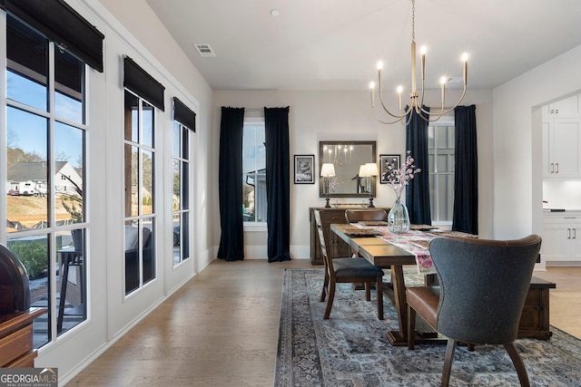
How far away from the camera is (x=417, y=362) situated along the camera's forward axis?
6.33 feet

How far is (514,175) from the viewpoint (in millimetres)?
4609

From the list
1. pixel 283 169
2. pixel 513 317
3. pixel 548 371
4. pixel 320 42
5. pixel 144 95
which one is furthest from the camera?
pixel 283 169

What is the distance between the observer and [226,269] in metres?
4.36

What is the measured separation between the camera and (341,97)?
200 inches

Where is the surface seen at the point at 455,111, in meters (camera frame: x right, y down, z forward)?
(2.91, -1.46, 4.98)

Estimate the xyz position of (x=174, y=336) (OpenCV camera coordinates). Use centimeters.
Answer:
(-94, 117, 230)

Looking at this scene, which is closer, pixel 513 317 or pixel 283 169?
pixel 513 317

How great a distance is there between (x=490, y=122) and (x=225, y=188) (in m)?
4.88

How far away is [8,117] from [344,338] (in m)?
2.56

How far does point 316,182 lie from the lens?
5094 millimetres

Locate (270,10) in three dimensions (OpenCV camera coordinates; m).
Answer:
(-0.20, -1.82, 2.80)

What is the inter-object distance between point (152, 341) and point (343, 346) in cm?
150

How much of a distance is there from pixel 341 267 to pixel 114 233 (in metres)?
1.94

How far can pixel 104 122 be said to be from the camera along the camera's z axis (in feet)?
7.00

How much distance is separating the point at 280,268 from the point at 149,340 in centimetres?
239

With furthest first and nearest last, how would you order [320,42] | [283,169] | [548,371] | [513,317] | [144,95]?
1. [283,169]
2. [320,42]
3. [144,95]
4. [548,371]
5. [513,317]

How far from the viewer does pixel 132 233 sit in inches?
103

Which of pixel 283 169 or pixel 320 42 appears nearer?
pixel 320 42

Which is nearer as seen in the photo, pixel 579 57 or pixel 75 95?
pixel 75 95

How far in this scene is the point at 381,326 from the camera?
245 cm

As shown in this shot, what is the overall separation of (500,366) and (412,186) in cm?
339

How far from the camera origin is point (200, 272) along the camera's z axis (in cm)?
421
